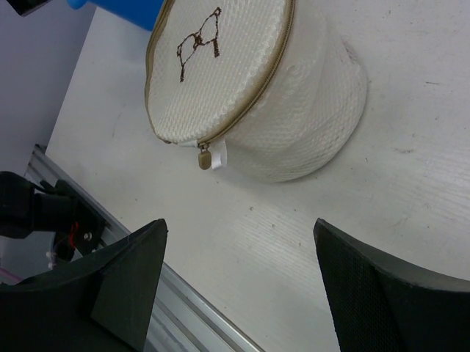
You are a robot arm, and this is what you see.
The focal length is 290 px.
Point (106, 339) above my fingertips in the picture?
no
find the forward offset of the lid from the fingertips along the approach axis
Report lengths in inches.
4.3 in
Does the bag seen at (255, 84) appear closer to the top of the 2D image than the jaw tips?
yes
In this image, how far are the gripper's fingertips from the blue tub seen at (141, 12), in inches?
16.1 in
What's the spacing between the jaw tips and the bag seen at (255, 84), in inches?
3.1 in
